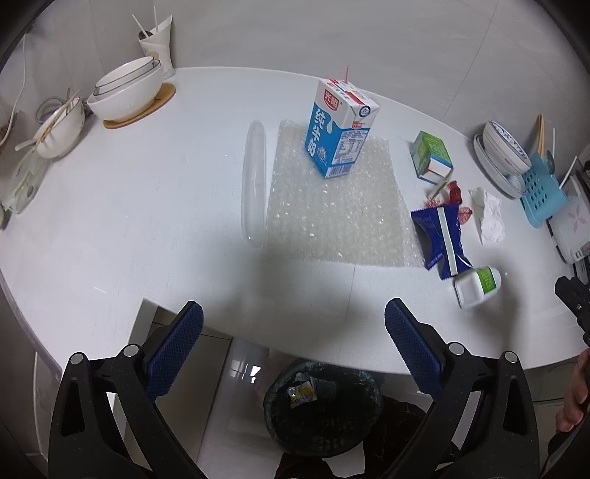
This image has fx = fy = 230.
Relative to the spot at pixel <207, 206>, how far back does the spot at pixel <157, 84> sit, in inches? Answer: 2.3
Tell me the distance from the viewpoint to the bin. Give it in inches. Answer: 23.5
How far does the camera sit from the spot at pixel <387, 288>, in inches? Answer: 8.9
